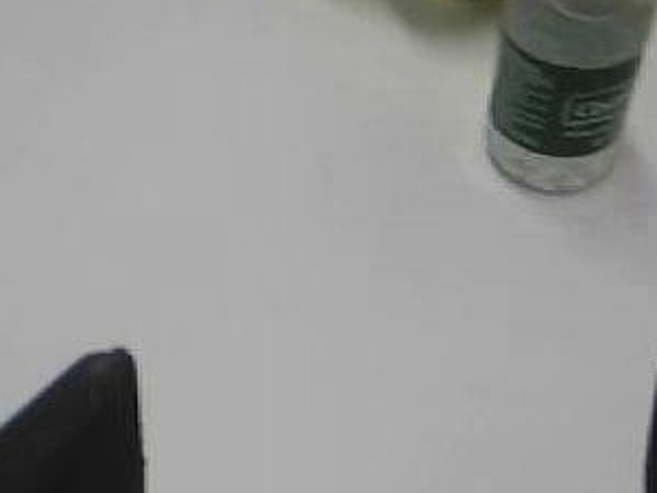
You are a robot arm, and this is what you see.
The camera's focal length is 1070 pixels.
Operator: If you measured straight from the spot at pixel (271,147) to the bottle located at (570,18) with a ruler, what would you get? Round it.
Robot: 6 inches
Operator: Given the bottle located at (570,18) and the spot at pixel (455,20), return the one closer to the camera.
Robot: the bottle located at (570,18)
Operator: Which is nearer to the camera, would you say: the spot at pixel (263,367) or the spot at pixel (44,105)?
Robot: the spot at pixel (263,367)
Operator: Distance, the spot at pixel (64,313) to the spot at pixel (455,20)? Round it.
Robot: 10 inches
